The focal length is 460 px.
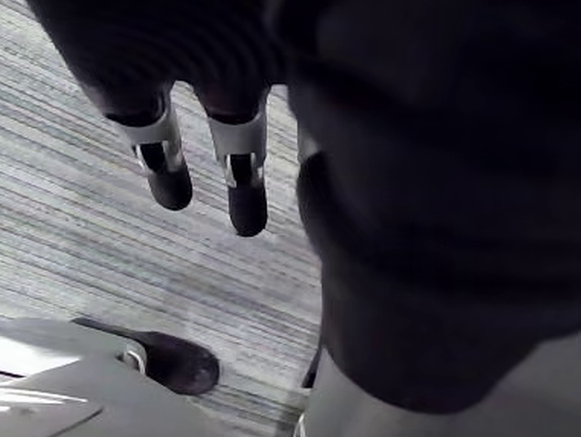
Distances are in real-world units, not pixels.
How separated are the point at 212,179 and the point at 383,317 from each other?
54.7cm

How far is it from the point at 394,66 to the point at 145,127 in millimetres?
113

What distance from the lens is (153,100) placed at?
12.8 centimetres

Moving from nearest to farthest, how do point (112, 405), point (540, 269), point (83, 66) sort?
point (540, 269) < point (83, 66) < point (112, 405)

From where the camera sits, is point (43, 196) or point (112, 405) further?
point (43, 196)

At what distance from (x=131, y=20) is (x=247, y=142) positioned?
8.5 cm

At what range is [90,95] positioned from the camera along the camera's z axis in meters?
0.130

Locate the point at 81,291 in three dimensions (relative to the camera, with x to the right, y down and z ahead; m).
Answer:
(-0.247, 0.088, 0.547)

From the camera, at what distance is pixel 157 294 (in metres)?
0.566

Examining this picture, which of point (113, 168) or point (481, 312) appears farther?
point (113, 168)

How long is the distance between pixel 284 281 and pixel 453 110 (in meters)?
0.561

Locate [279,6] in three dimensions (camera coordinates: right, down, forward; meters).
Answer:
(-0.001, -0.025, 0.061)

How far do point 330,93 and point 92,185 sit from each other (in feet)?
1.830

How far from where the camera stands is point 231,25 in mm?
89

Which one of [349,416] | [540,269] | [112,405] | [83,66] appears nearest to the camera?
[540,269]

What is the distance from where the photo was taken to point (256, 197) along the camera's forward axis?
20.5cm

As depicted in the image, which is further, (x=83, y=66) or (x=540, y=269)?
(x=83, y=66)

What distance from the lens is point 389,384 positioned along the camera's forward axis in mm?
74

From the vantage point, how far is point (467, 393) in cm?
7.4

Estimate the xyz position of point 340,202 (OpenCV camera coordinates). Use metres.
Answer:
(0.007, -0.002, 0.067)

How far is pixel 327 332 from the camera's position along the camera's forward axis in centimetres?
8.2

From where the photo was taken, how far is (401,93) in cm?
5.4

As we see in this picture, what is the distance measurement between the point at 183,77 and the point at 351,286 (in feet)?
0.205
